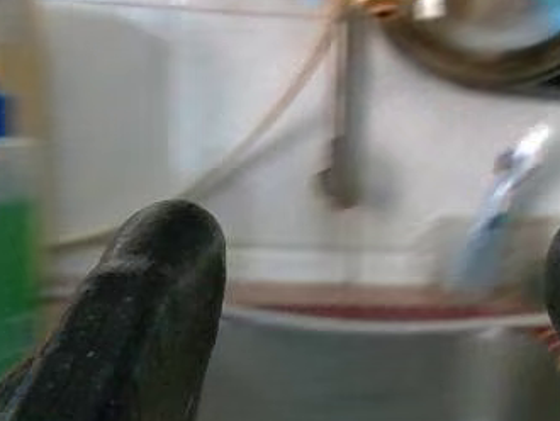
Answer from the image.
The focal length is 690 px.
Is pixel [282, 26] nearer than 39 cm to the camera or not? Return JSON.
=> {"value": false}
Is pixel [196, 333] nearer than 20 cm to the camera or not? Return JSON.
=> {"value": true}
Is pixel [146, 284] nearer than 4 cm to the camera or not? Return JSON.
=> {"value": false}
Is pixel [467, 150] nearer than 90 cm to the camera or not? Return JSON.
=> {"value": true}
